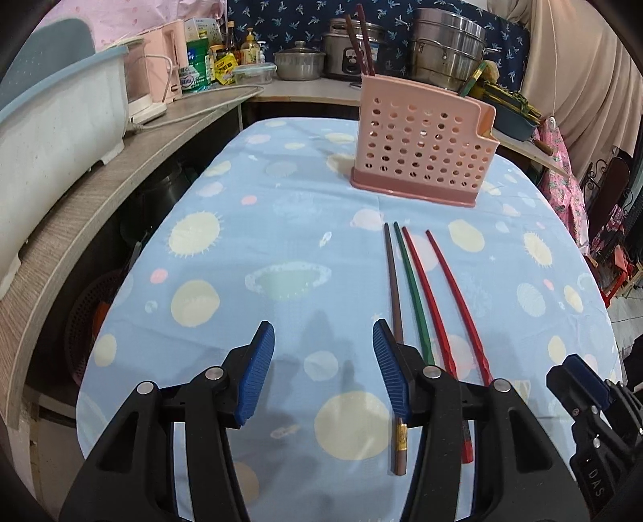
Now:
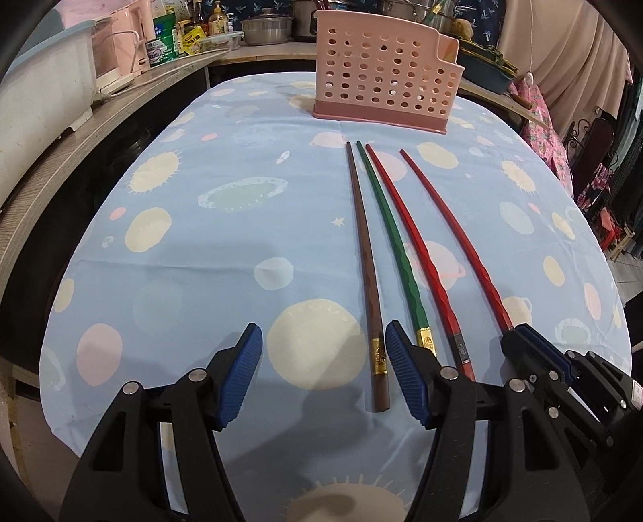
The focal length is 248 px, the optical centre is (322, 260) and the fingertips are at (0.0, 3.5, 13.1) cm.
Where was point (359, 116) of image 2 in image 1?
[396, 189]
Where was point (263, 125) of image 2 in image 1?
[303, 193]
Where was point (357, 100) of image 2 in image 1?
[396, 173]
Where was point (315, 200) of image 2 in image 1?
[357, 294]
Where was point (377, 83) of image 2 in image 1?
[417, 158]
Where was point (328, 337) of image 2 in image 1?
[359, 420]
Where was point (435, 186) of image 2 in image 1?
[462, 275]
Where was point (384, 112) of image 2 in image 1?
[420, 186]
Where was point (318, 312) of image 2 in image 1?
[354, 401]
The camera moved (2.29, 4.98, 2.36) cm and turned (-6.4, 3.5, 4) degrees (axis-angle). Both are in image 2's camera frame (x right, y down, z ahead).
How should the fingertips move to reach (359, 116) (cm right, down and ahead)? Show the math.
In image 1: (396, 189)
Lens distortion: too large to triangulate
Depth by eye ≈ 27.0 cm
Right of the camera ≈ 4.7 cm
Down from the camera ≈ -18.0 cm
From the fingertips = (right, down, depth) − fingertips = (4.7, -18.0, 27.0) − (0.0, 3.5, 13.1) = (4.7, -21.5, 13.9) cm
Is that point where the fingertips would close? no
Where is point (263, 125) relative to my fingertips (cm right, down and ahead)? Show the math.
In image 1: (303, 193)
Lens distortion: too large to triangulate
Depth by eye ≈ 25.9 cm
Right of the camera ≈ -7.1 cm
Down from the camera ≈ -16.2 cm
From the fingertips = (right, down, depth) − fingertips = (-7.1, -16.2, 25.9) − (0.0, 3.5, 13.1) = (-7.1, -19.7, 12.8) cm
Is that point where the fingertips would close? no
